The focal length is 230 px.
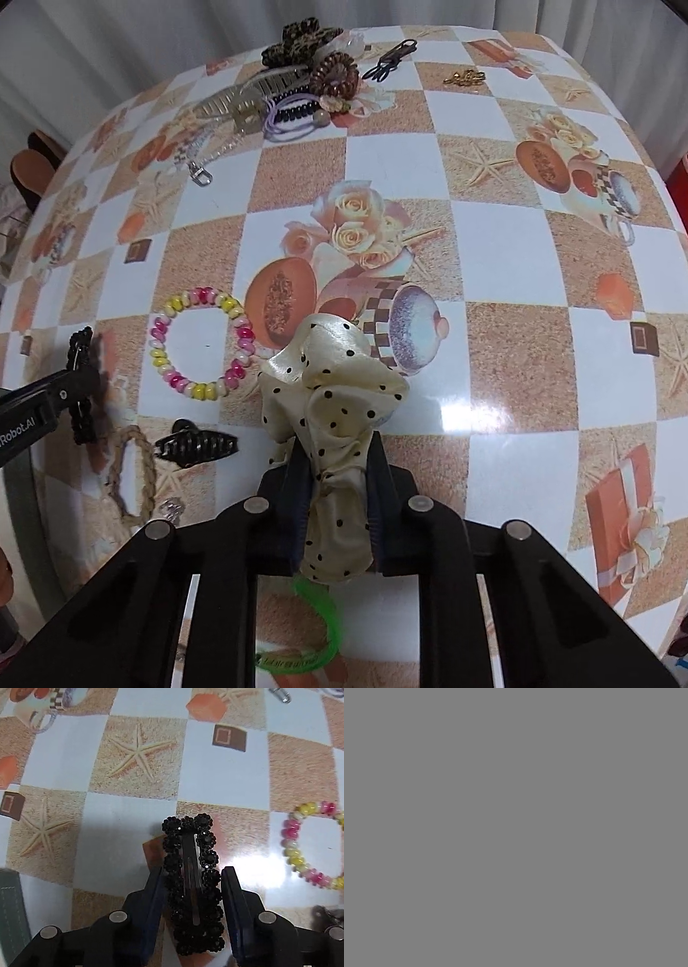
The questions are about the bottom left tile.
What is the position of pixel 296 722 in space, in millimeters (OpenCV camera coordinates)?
(105, -88, 163)

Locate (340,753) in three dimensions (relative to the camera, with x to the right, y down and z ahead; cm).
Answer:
(14.6, -6.4, 15.8)

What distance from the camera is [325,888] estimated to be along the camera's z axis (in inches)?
5.47

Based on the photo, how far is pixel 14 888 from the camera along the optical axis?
132 millimetres

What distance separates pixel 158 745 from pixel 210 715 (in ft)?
0.155

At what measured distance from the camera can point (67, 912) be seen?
14.1 centimetres

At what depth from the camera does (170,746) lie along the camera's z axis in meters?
0.160

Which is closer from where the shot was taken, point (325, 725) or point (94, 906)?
point (94, 906)

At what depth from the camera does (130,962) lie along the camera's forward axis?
6.9 centimetres

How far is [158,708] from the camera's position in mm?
166

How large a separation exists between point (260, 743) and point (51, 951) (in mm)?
178

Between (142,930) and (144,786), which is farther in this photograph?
(144,786)

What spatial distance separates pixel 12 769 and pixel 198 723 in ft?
0.515

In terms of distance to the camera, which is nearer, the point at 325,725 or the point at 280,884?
the point at 280,884

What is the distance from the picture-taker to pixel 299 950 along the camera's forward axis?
2.21 inches

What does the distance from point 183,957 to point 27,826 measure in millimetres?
143

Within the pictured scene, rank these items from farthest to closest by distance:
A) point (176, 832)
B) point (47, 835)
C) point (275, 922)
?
1. point (47, 835)
2. point (176, 832)
3. point (275, 922)

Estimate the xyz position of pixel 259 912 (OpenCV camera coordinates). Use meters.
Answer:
(0.033, 0.033, 0.082)

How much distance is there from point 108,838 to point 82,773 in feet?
0.168

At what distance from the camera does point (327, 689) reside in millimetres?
171

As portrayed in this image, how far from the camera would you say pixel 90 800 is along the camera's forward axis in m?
0.154

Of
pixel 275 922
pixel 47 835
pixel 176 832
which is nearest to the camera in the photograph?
pixel 275 922
